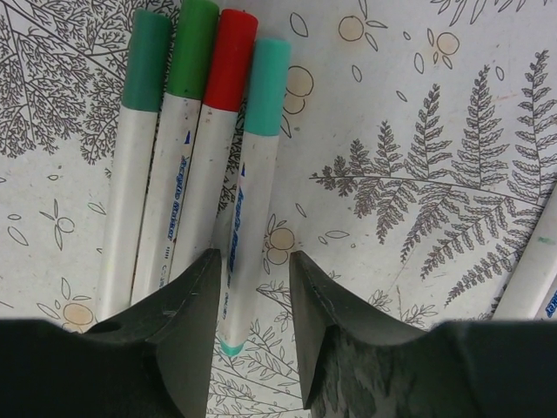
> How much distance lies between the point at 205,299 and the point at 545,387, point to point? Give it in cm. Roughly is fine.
8 cm
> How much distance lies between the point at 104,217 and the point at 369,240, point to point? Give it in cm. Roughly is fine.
11 cm
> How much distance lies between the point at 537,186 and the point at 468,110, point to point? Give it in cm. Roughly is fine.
4 cm
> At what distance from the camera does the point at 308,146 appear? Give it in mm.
140 mm
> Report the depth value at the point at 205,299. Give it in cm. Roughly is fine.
10 cm
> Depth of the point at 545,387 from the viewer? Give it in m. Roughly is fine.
0.03 m
